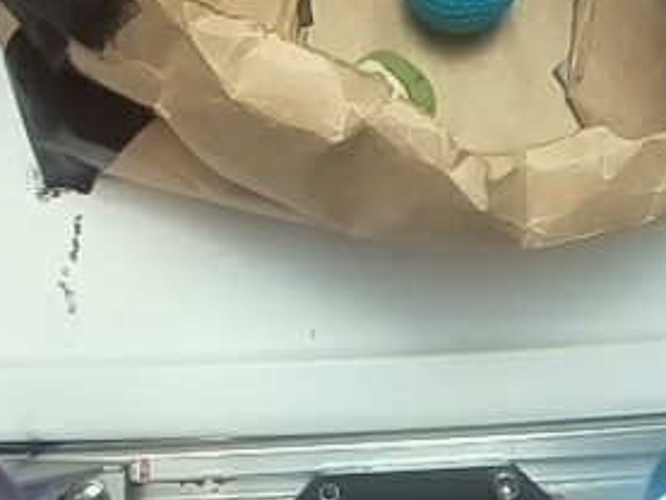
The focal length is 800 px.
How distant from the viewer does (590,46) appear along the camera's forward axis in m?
0.298

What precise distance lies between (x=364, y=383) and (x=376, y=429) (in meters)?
0.017

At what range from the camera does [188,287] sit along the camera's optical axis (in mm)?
295

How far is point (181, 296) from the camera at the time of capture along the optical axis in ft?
0.966

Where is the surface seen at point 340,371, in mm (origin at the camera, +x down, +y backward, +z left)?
(44, -292, -3)

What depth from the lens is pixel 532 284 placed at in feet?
0.961

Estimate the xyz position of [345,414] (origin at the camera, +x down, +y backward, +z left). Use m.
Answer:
(0.060, -0.291, -0.004)

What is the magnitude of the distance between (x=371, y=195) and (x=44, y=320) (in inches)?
6.21

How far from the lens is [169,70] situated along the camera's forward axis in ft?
0.623

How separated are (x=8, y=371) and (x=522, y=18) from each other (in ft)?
0.772

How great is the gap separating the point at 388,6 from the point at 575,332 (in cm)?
14.1

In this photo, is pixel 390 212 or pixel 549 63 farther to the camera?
pixel 549 63

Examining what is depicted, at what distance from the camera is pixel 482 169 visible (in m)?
0.189

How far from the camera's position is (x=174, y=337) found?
0.294 m

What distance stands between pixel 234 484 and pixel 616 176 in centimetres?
18.0

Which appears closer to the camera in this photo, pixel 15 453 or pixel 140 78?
pixel 140 78

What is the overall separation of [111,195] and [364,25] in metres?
0.115

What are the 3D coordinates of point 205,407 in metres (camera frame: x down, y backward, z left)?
(0.058, -0.292, 0.047)

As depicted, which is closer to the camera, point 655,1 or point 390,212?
point 390,212

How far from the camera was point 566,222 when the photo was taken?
193mm

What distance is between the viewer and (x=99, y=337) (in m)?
0.294
